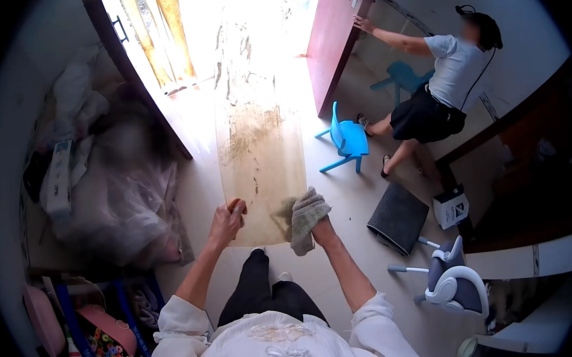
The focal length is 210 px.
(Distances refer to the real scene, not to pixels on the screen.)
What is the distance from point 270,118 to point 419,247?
1.613 meters

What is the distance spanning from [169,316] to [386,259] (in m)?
1.623

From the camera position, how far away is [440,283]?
83.9 cm

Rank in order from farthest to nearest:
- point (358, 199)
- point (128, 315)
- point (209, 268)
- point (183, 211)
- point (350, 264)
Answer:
point (358, 199)
point (183, 211)
point (128, 315)
point (350, 264)
point (209, 268)

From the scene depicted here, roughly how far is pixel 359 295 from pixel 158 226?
114.2 centimetres

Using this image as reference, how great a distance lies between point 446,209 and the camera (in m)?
1.389

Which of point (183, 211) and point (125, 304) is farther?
point (183, 211)

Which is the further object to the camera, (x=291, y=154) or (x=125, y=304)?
(x=125, y=304)

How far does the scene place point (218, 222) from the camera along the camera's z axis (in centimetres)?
40.0

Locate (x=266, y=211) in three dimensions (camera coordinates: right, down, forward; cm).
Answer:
(-4.4, 7.1, 44.6)

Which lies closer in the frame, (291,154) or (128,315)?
(291,154)

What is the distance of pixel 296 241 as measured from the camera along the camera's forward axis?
0.437m

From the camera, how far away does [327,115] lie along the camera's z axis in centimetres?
169.0

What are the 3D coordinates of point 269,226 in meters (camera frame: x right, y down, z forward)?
(-0.035, 0.105, 0.440)

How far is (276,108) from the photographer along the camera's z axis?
0.458 meters

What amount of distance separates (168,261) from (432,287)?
6.001 feet

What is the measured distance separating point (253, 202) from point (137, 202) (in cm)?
95.8

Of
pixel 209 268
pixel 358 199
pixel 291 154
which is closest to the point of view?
pixel 209 268

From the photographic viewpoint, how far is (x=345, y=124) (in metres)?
1.458

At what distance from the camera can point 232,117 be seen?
41.8cm

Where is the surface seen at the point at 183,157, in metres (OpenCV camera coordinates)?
(-0.795, -0.170, 1.448)

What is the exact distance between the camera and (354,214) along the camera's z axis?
5.001ft

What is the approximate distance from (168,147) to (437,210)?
2.318 metres
